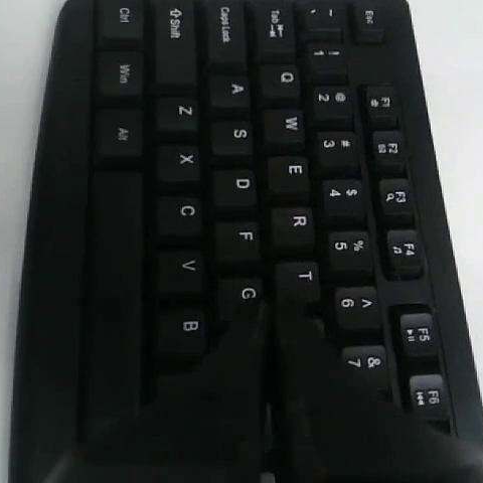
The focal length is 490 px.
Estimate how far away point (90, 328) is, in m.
0.153
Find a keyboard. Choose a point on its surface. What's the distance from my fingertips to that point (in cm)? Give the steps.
Where the fingertips would meet: at (270, 360), depth ≈ 12.0 cm
Keyboard: at (236, 153), depth ≈ 17.4 cm
Ahead = object depth - fingertip depth = 17.4 - 12.0 = 5.4 cm
Right of the fingertips ≈ -1.1 cm
Down from the fingertips ≈ -5.8 cm
Total distance = √(ahead² + right² + down²) = √(5.4² + (-1.1)² + (-5.8)²) = 8.0 cm
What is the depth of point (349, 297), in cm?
16.3
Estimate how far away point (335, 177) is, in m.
0.178
